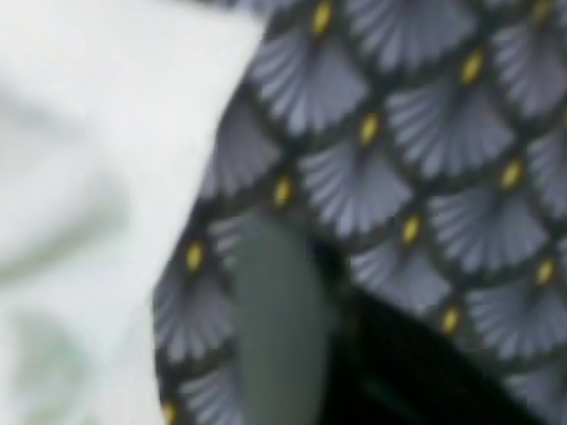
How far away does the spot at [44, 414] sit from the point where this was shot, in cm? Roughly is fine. 14 centimeters.
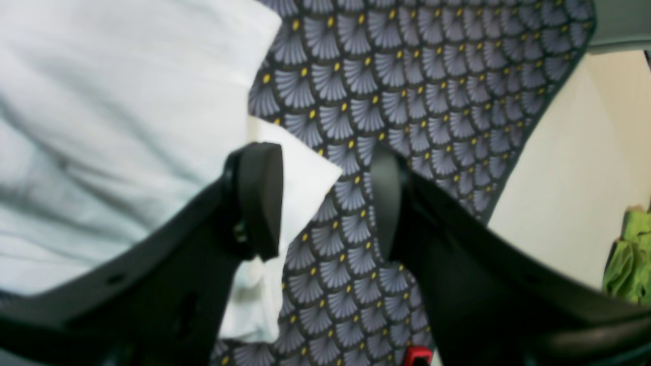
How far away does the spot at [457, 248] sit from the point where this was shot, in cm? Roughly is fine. 7 centimeters.
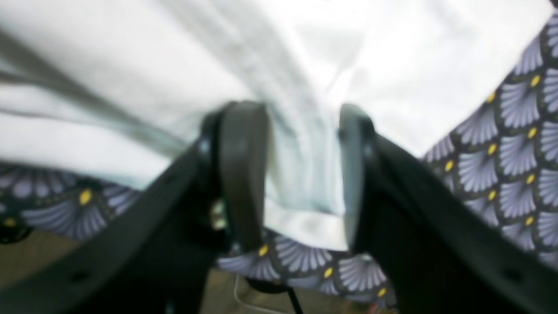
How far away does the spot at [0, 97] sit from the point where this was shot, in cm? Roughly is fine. 12 centimeters.
